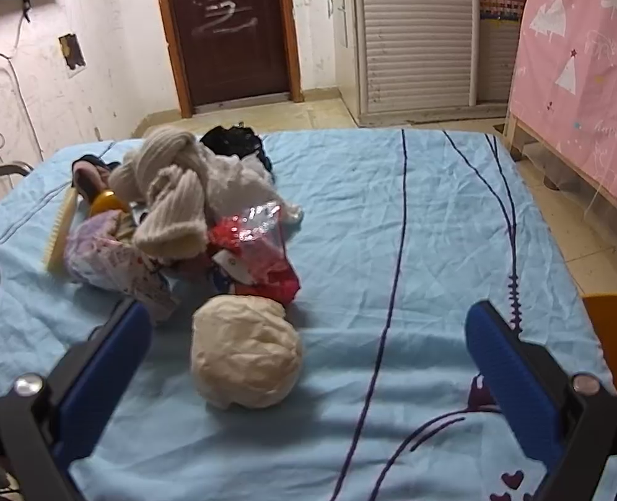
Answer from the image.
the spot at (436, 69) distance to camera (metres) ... 1.929
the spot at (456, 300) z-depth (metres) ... 0.215
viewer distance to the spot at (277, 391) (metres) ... 0.163
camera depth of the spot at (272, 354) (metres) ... 0.165
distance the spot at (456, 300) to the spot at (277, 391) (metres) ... 0.119
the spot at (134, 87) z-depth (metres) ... 2.316
